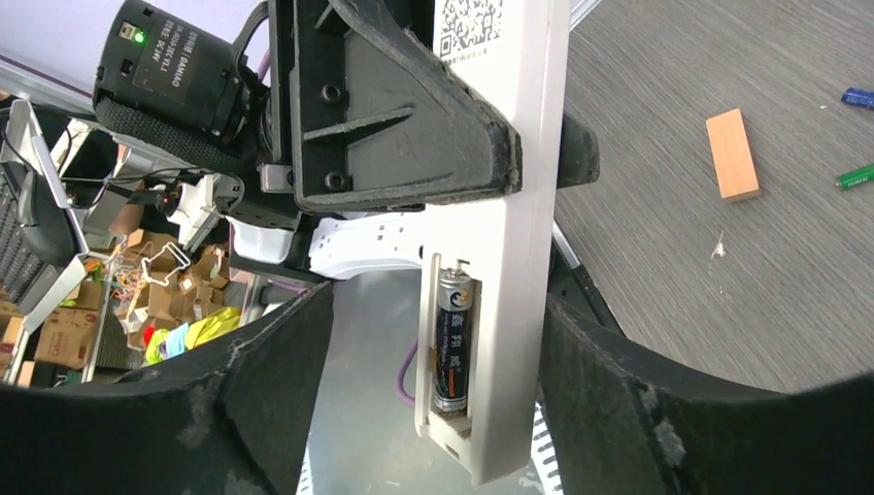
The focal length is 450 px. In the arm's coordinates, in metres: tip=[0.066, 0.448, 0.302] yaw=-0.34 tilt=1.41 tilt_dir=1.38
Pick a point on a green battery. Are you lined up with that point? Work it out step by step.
Green battery: at (850, 179)
Going straight down, the gripper lands at: (689, 397)
Error right in the image ~ 0.137 m
Error up in the image ~ 0.128 m
Image right, in the arm's axes = (cos(yaw), sin(yaw)) = (cos(-0.34), sin(-0.34)) = (0.943, -0.333)
Image up, in the arm's axes = (-sin(yaw), cos(yaw)) = (0.333, 0.943)
Move = error right * image right + error up * image up = 0.137 * (0.943, -0.333) + 0.128 * (0.333, 0.943) = (0.172, 0.075) m
New position = tip + move = (0.066, 0.448) + (0.172, 0.075) = (0.238, 0.523) m
Distance to move = sqrt(0.172**2 + 0.075**2) = 0.188 m
Lined up (within 0.02 m)? 0.188 >= 0.02, so no
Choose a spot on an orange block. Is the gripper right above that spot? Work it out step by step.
Orange block: at (730, 144)
Going straight down, the gripper lands at: (689, 397)
Error right in the image ~ 0.082 m
Error up in the image ~ 0.186 m
Image right, in the arm's axes = (cos(yaw), sin(yaw)) = (cos(-0.34), sin(-0.34)) = (0.943, -0.333)
Image up, in the arm's axes = (-sin(yaw), cos(yaw)) = (0.333, 0.943)
Move = error right * image right + error up * image up = 0.082 * (0.943, -0.333) + 0.186 * (0.333, 0.943) = (0.139, 0.148) m
New position = tip + move = (0.066, 0.448) + (0.139, 0.148) = (0.205, 0.596) m
Distance to move = sqrt(0.139**2 + 0.148**2) = 0.203 m
Lined up (within 0.02 m)? 0.203 >= 0.02, so no
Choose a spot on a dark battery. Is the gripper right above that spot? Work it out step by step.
Dark battery: at (457, 284)
Going straight down, the gripper lands at: (689, 397)
Error right in the image ~ 0.024 m (as if seen from straight overhead; perspective puts the point's pixel left of the landing spot)
Error up in the image ~ -0.005 m (as if seen from straight overhead; perspective puts the point's pixel above the landing spot)
Image right, in the arm's axes = (cos(yaw), sin(yaw)) = (cos(-0.34), sin(-0.34)) = (0.943, -0.333)
Image up, in the arm's axes = (-sin(yaw), cos(yaw)) = (0.333, 0.943)
Move = error right * image right + error up * image up = 0.024 * (0.943, -0.333) + (-0.005) * (0.333, 0.943) = (0.021, -0.013) m
New position = tip + move = (0.066, 0.448) + (0.021, -0.013) = (0.087, 0.435) m
Distance to move = sqrt(0.021**2 + (-0.013)**2) = 0.025 m
Lined up (within 0.02 m)? 0.025 >= 0.02, so no
